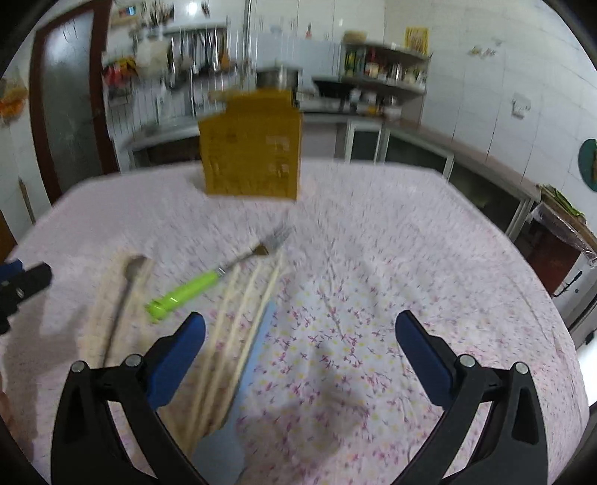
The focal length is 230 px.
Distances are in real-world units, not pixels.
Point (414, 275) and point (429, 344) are 18.3 cm apart.
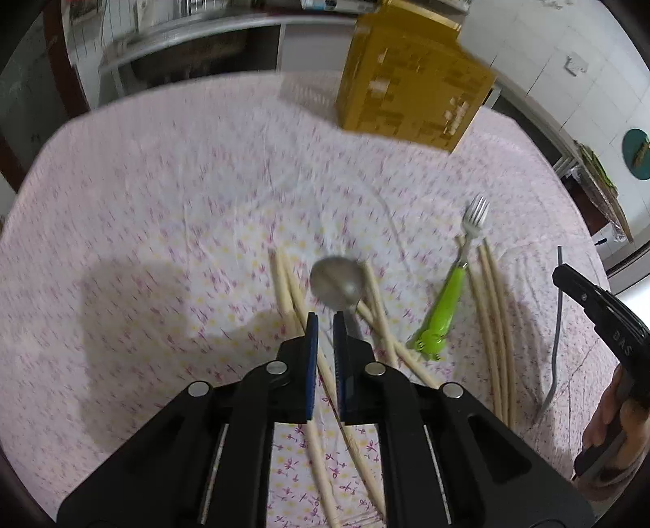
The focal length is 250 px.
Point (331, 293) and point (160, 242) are 13.2 cm apart.
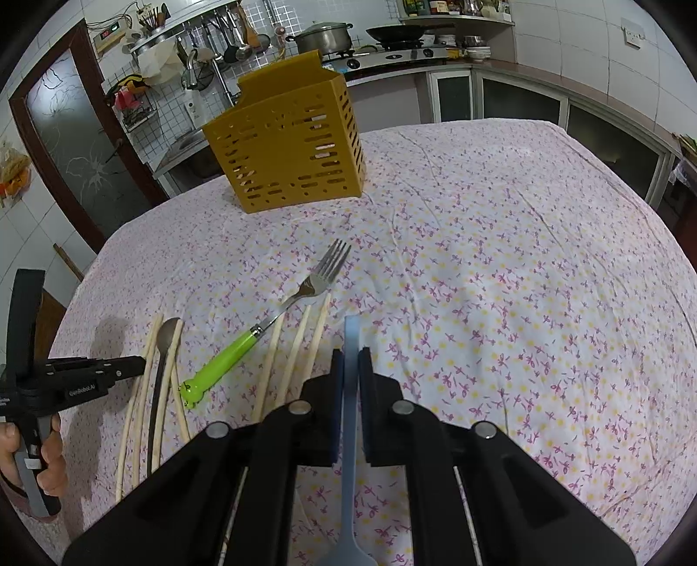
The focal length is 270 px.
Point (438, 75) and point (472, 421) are 136.0 cm apart.
